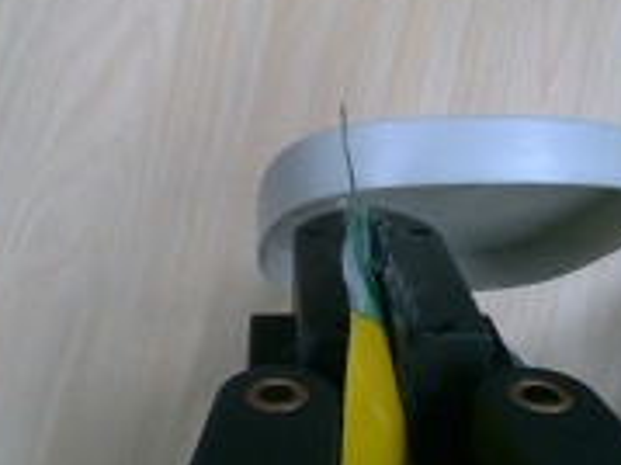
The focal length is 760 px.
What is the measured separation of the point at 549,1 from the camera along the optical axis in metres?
0.337

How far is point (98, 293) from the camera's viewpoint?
286mm

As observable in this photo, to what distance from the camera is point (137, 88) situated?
307 mm

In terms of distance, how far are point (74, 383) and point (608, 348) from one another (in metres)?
0.208

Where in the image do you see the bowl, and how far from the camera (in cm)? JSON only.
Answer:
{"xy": [459, 182], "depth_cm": 11.8}

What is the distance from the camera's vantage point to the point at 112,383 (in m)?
0.279

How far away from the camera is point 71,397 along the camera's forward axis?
276mm

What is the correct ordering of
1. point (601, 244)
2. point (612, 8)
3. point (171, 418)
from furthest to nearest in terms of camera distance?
point (612, 8) > point (171, 418) > point (601, 244)

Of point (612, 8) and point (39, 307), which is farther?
point (612, 8)

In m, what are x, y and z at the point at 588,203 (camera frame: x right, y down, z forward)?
(0.056, -0.006, 0.154)

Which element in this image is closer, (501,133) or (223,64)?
(501,133)

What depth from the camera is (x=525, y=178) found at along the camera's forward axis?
119mm

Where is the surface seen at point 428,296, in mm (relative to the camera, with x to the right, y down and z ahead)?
(13, 7, 87)

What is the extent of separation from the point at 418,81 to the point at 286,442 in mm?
272

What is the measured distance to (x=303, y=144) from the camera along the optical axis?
0.374 ft

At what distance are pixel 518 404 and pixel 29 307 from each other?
0.806 feet

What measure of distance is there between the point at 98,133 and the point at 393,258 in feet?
0.758

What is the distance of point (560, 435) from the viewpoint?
0.067 metres
